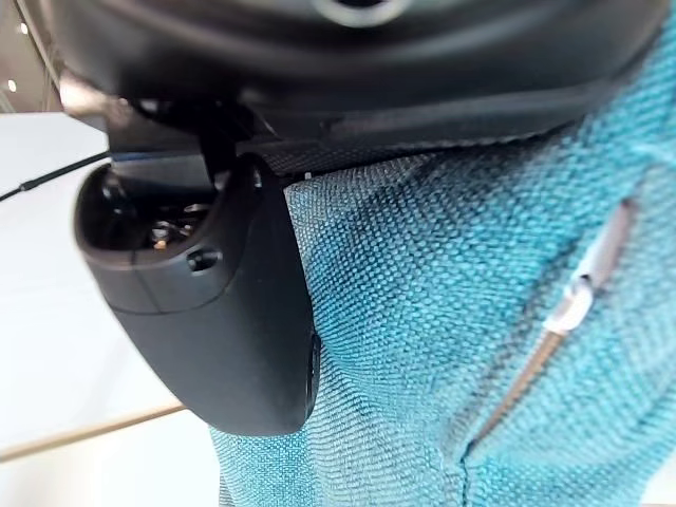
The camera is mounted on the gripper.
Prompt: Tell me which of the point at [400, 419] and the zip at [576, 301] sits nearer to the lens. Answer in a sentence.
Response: The nearer to the camera, of the point at [400, 419] and the zip at [576, 301], is the zip at [576, 301].

